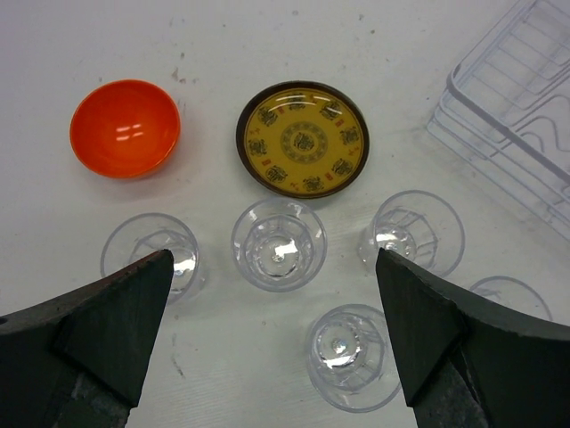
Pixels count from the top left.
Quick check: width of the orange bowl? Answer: It's about 111mm across.
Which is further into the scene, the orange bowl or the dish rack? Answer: The dish rack, by depth.
